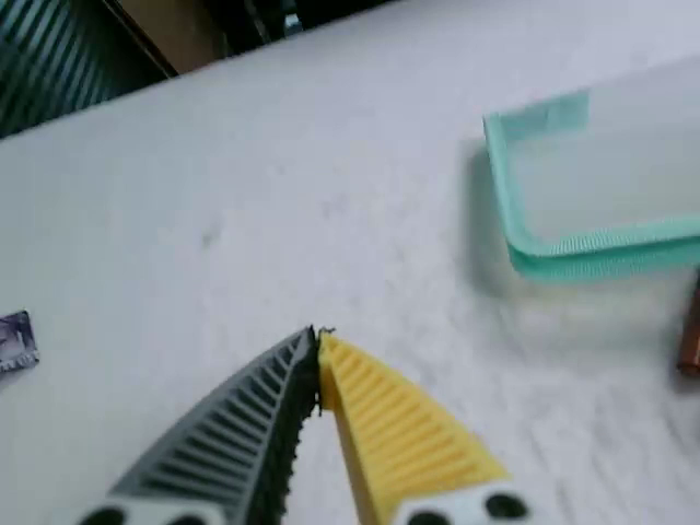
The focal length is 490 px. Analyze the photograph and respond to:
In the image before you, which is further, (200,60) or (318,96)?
(200,60)

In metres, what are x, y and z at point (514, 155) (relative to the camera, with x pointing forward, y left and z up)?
(0.307, -0.102, 0.068)

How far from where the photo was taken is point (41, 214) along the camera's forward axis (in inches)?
16.44

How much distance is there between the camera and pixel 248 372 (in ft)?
0.368

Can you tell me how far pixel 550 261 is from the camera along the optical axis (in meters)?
0.218

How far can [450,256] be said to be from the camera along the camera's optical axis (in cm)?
28.3

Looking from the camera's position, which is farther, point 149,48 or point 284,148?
point 149,48

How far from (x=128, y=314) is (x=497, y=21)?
13.61 inches

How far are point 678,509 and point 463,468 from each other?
159 mm

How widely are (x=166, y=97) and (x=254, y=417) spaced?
1.437 feet

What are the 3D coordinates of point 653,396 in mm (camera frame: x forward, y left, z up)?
(213, -130, -56)

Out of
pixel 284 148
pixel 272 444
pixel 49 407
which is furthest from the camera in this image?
pixel 284 148

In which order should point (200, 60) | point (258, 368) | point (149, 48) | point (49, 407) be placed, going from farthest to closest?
point (200, 60)
point (149, 48)
point (49, 407)
point (258, 368)

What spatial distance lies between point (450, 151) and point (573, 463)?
0.653 feet

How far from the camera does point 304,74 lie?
42.0 cm

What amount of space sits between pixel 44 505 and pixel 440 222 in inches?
10.71

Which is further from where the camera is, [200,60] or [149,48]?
[200,60]

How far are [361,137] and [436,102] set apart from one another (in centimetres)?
5.9

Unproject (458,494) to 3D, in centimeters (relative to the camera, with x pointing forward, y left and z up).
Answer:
(7.8, -1.7, -3.6)

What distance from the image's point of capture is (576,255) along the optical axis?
214 millimetres

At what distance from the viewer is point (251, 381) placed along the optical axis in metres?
0.110

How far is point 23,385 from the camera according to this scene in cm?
31.9

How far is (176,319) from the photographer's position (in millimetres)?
315
